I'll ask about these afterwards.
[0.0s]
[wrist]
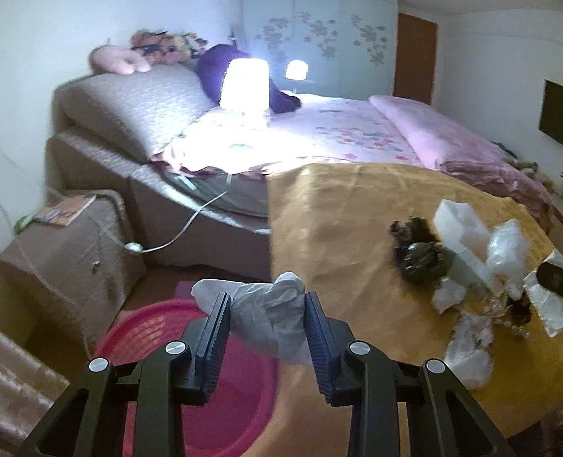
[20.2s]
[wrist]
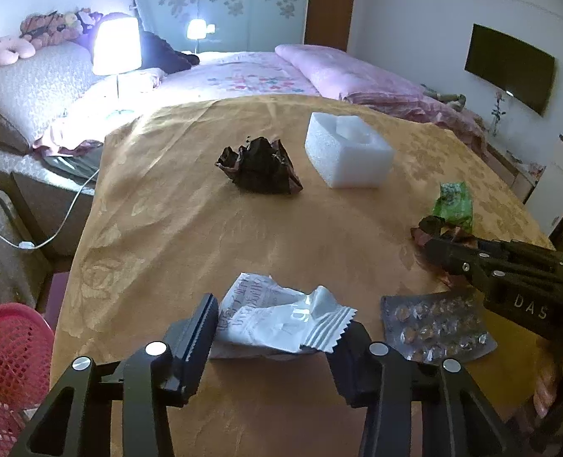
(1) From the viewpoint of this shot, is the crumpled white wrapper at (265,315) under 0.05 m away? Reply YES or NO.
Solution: NO
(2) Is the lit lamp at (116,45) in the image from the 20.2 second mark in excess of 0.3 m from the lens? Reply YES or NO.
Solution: YES
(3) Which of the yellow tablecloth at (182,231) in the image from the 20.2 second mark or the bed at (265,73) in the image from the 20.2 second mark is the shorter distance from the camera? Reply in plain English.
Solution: In the comparison between the yellow tablecloth at (182,231) in the image from the 20.2 second mark and the bed at (265,73) in the image from the 20.2 second mark, the closer to the camera is the yellow tablecloth.
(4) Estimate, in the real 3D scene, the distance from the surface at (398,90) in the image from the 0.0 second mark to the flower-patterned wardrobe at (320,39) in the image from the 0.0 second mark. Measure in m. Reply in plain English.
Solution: In the real scene, the surface at (398,90) in the image from the 0.0 second mark and the flower-patterned wardrobe at (320,39) in the image from the 0.0 second mark are separated by 1.327 m, point to point.
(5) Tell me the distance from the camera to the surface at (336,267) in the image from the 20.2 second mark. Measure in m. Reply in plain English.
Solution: In camera coordinates, the surface at (336,267) in the image from the 20.2 second mark has a depth of 0.164 m.
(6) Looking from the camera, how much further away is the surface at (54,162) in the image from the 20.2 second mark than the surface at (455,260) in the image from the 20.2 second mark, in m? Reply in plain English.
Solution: From the viewpoint, the surface at (54,162) in the image from the 20.2 second mark is farther than the surface at (455,260) in the image from the 20.2 second mark by approximately 0.427 m.
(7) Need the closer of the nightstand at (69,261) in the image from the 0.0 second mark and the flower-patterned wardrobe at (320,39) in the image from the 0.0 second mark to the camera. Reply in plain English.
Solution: Depth-wise, of the nightstand at (69,261) in the image from the 0.0 second mark and the flower-patterned wardrobe at (320,39) in the image from the 0.0 second mark, the nearer is the nightstand.
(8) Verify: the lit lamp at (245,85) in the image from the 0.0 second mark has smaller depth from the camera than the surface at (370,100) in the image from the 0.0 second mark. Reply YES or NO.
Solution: YES
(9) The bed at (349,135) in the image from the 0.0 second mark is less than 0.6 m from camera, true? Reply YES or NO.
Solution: NO
